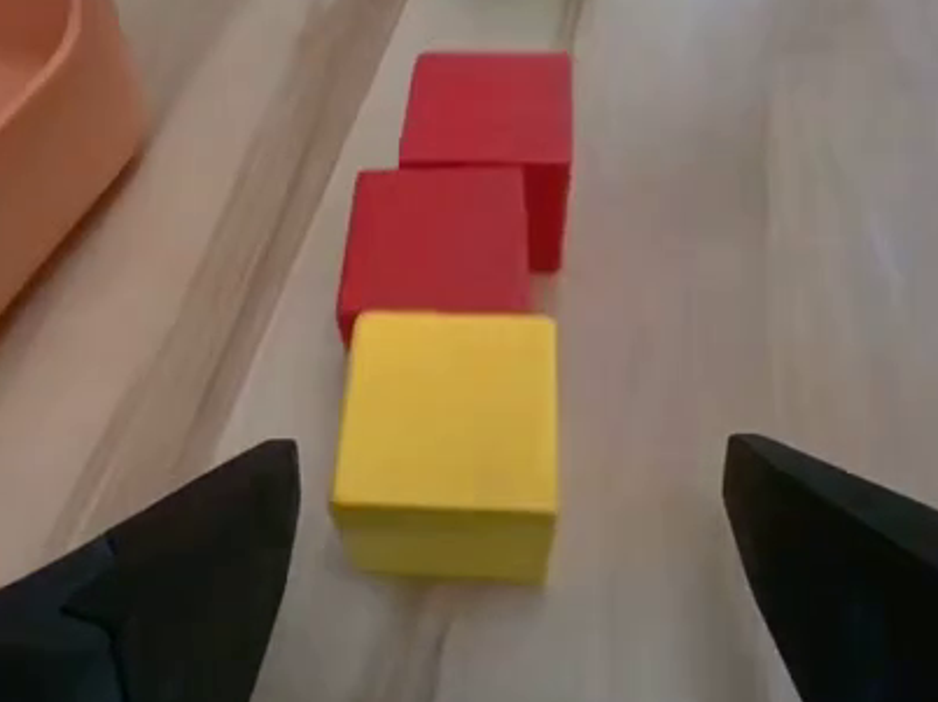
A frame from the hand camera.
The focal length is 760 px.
- If y coordinates were measured upward from the bottom edge of the photo, which of the yellow cube located at [444, 439] or the red cube located at [432, 248] would have the smaller y?
- The yellow cube
- In standard image coordinates, where y grows downward, which of the yellow cube located at [444, 439] or the red cube located at [432, 248] has the smaller y value?
- The red cube
